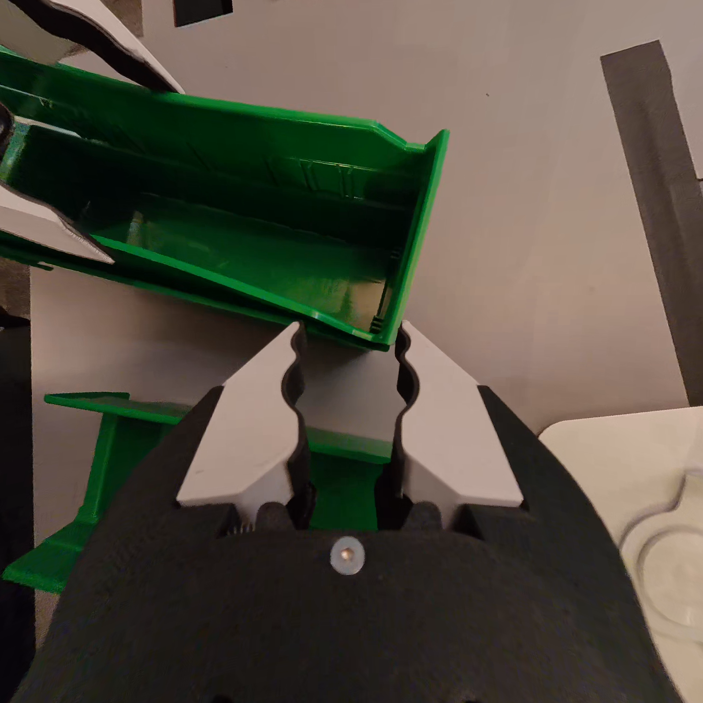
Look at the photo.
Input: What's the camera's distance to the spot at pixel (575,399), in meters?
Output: About 0.236 m from the camera.
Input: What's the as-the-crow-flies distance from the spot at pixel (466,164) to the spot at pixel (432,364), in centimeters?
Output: My estimate is 24.8 cm.
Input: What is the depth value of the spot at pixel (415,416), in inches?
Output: The camera is 3.2 in from the spot at pixel (415,416).
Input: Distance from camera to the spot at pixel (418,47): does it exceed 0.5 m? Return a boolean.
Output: False
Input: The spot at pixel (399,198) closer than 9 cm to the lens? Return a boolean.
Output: False
